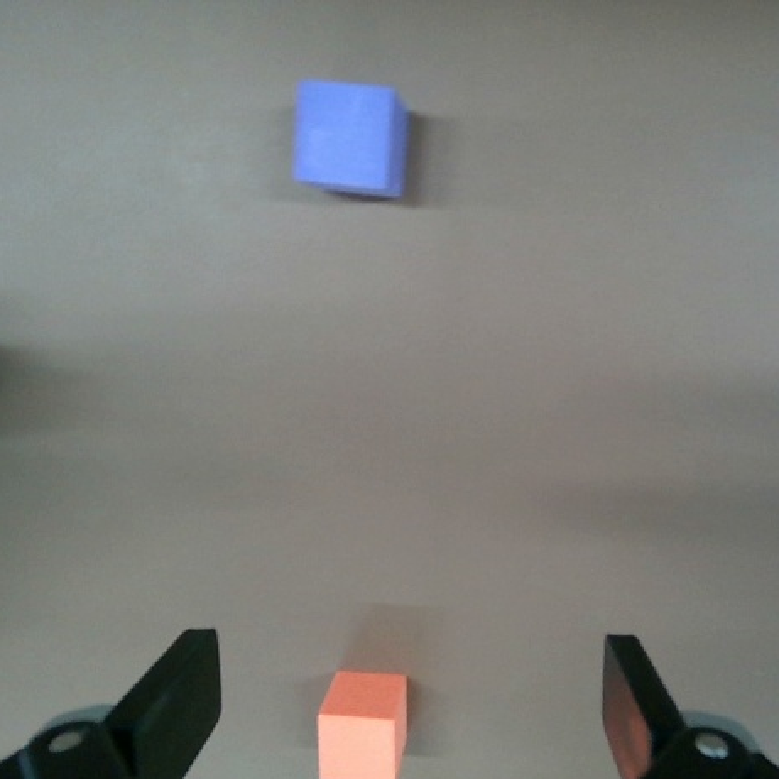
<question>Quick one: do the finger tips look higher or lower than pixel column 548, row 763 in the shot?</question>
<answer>Higher</answer>
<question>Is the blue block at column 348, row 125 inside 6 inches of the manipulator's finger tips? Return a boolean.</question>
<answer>False</answer>
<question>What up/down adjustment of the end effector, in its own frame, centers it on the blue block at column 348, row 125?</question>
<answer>Up 8.1 inches</answer>
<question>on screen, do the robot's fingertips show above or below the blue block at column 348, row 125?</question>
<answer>Below</answer>
